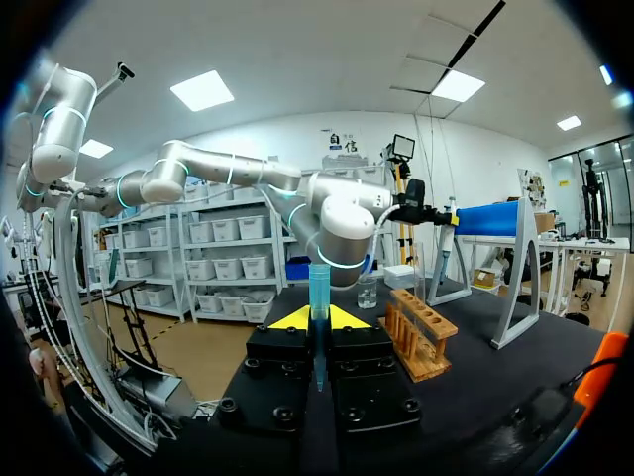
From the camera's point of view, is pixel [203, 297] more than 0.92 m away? yes
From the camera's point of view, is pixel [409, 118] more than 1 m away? yes
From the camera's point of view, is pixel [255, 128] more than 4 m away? no
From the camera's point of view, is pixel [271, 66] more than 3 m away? no
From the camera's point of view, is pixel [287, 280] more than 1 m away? yes
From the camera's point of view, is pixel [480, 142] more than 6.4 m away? no
